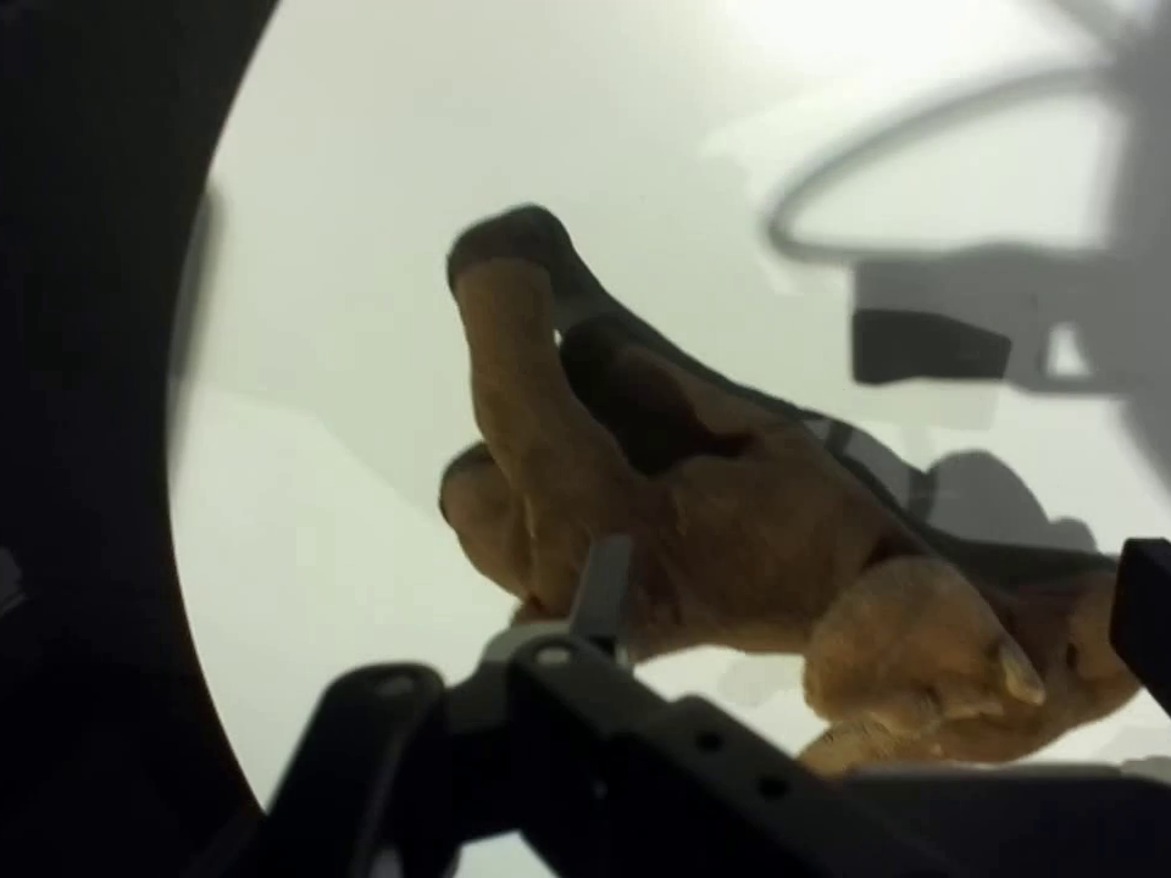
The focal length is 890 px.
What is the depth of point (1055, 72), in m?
0.207
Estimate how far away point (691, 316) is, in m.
0.269
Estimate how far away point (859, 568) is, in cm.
23.6
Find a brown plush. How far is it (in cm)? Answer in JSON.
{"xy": [964, 666], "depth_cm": 21.6}
